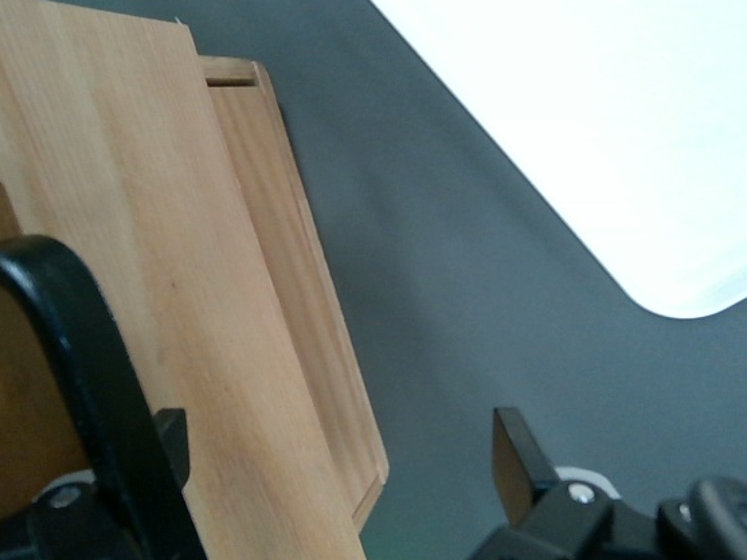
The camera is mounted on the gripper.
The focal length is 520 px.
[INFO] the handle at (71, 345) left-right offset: 2 in left.
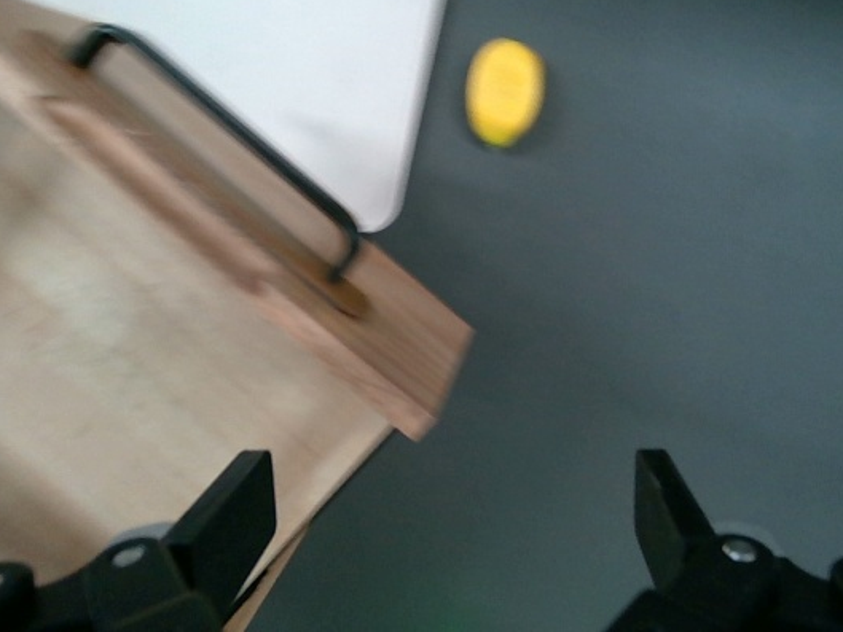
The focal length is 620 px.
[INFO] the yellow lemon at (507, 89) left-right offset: 1 in right.
